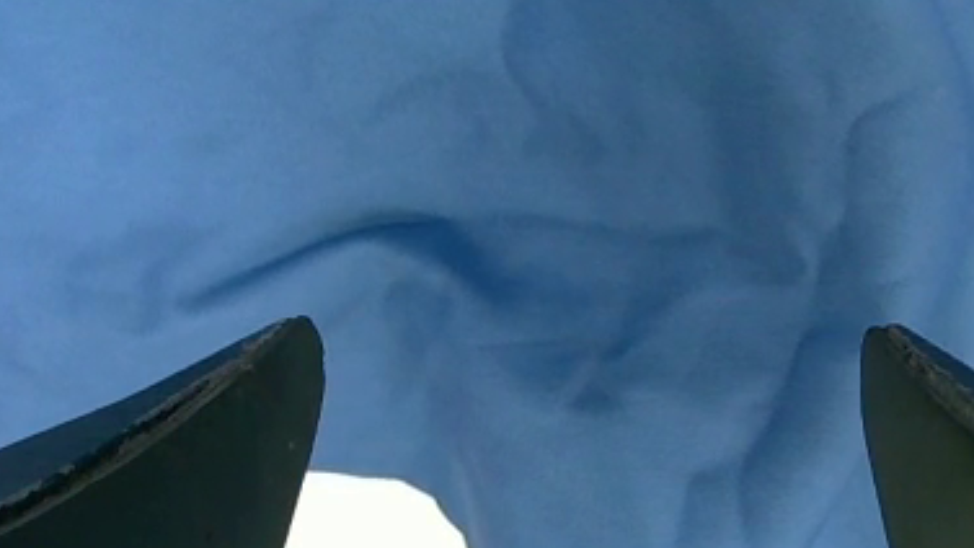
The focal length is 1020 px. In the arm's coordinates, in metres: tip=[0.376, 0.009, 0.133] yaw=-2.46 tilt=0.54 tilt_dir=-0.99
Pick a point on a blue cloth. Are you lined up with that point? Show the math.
Blue cloth: at (600, 1)
Where the gripper would land: (587, 151)
Gap right in the image ≈ 0.003 m
Gap up in the image ≈ 0.037 m
Image right, in the arm's axes = (cos(yaw), sin(yaw)) = (cos(-2.46), sin(-2.46)) = (-0.777, -0.630)
Image up, in the arm's axes = (-sin(yaw), cos(yaw)) = (0.630, -0.777)
Move = gap right × image right + gap up × image up = 0.003 × (-0.777, -0.630) + 0.037 × (0.630, -0.777) = (0.021, -0.031) m
New position = tip + move = (0.376, 0.009) + (0.021, -0.031) = (0.397, -0.022) m
Length of the move = √(0.021² + (-0.031)²) = 0.037 m
Lined up (within 0.02 m)? 0.037 ≥ 0.02, so no
